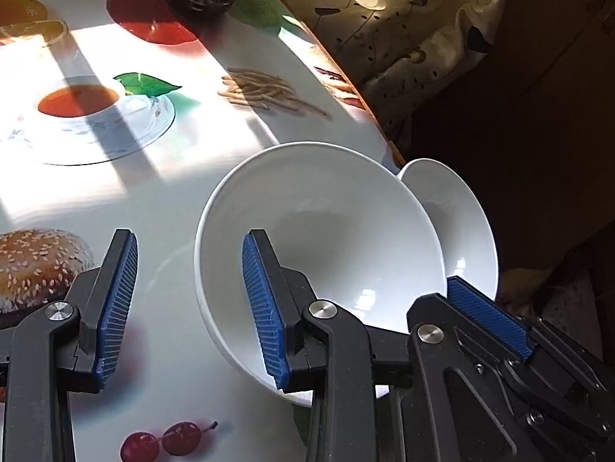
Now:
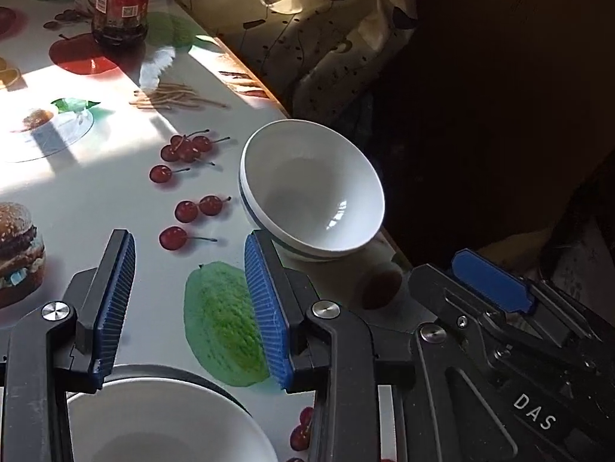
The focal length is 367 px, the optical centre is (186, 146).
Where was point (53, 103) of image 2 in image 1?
[117, 79]
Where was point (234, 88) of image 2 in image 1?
[333, 92]
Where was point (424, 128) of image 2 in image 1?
[452, 146]
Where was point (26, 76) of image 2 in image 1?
[76, 34]
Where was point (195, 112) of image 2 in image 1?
[295, 118]
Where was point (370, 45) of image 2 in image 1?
[443, 61]
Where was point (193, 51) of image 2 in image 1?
[283, 36]
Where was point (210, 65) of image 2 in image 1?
[304, 57]
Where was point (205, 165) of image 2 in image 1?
hidden
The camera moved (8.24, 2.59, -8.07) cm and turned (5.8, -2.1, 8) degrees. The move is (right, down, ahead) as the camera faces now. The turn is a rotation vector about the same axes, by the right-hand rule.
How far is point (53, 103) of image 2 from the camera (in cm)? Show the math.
Same point in image 1: (117, 79)
Lens distortion: too large to triangulate
Estimated depth ≈ 32.6 cm
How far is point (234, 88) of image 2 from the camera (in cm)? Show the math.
Same point in image 1: (333, 92)
Lens distortion: too large to triangulate
Estimated depth ≈ 38.2 cm
